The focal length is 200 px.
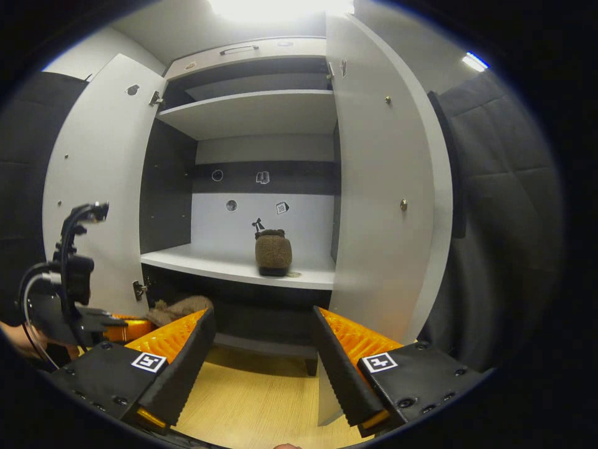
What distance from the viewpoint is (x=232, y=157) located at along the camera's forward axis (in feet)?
2.02

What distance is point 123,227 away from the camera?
0.31m

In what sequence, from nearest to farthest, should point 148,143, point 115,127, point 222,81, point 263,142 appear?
point 115,127 < point 148,143 < point 222,81 < point 263,142

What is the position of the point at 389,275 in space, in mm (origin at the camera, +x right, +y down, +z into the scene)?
(69, 42, 134)

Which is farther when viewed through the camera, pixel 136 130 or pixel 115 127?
pixel 136 130

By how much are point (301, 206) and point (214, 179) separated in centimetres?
31.5

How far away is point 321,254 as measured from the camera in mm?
606

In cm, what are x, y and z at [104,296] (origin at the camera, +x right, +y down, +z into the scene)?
(-38.9, 17.1, 23.1)

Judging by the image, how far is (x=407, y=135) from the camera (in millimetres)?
105

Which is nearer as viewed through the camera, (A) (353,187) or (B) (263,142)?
(A) (353,187)

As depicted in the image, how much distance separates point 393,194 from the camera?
13.8 cm

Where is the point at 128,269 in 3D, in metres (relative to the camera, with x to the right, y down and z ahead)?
(-0.382, 0.117, 0.316)

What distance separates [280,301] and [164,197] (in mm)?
506

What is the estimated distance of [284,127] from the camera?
1.801 feet

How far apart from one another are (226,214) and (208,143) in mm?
311

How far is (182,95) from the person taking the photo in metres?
0.43

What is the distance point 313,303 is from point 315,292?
0.04 metres

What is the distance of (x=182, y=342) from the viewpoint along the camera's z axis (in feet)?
0.25

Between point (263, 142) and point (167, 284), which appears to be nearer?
point (167, 284)

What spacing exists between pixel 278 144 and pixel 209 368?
0.77m

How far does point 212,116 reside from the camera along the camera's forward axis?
0.43 meters

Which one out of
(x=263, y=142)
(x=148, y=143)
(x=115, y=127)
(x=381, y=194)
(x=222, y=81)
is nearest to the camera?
(x=381, y=194)

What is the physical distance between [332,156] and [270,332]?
0.59 metres
